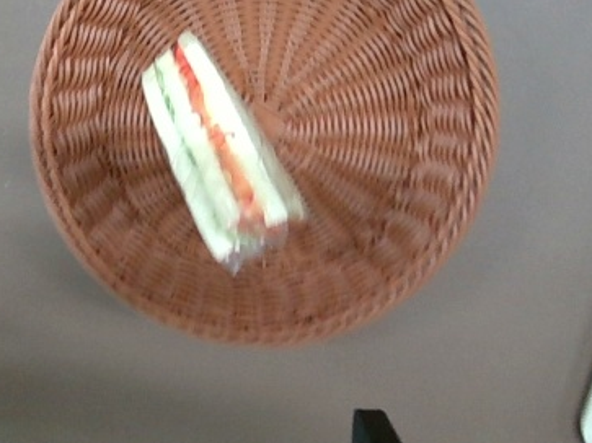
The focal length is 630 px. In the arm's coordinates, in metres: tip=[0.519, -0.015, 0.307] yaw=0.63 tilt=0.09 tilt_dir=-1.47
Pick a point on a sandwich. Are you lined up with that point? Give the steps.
Sandwich: at (219, 155)
Where the gripper would land: (209, 227)
Offset right in the image ≈ 0.005 m
Offset up in the image ≈ 0.036 m
Image right, in the arm's axes = (cos(yaw), sin(yaw)) = (cos(0.63), sin(0.63)) = (0.808, 0.589)
Image up, in the arm's axes = (-sin(yaw), cos(yaw)) = (-0.589, 0.808)
Move = offset right × image right + offset up × image up = 0.005 × (0.808, 0.589) + 0.036 × (-0.589, 0.808) = (-0.017, 0.032) m
New position = tip + move = (0.519, -0.015) + (-0.017, 0.032) = (0.502, 0.017) m
Distance to move = √((-0.017)² + 0.032²) = 0.036 m
Lined up (within 0.02 m)? 0.036 ≥ 0.02, so no
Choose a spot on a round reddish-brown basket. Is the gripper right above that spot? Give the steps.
Round reddish-brown basket: at (379, 30)
Where the gripper would land: (209, 227)
Offset right in the image ≈ 0.108 m
Offset up in the image ≈ 0.107 m
Image right, in the arm's axes = (cos(yaw), sin(yaw)) = (cos(0.63), sin(0.63)) = (0.808, 0.589)
Image up, in the arm's axes = (-sin(yaw), cos(yaw)) = (-0.589, 0.808)
Move = offset right × image right + offset up × image up = 0.108 × (0.808, 0.589) + 0.107 × (-0.589, 0.808) = (0.024, 0.150) m
New position = tip + move = (0.519, -0.015) + (0.024, 0.150) = (0.543, 0.135) m
Distance to move = √(0.024² + 0.150²) = 0.152 m
Lined up (within 0.02 m)? 0.152 ≥ 0.02, so no
